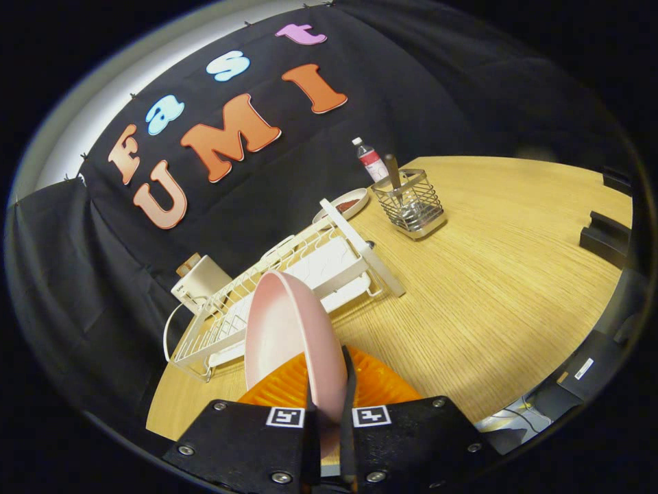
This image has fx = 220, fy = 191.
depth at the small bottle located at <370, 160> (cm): 59.7
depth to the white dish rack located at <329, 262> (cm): 42.5
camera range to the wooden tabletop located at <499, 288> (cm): 16.7
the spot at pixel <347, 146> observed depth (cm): 74.3
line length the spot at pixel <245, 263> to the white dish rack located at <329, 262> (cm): 59.4
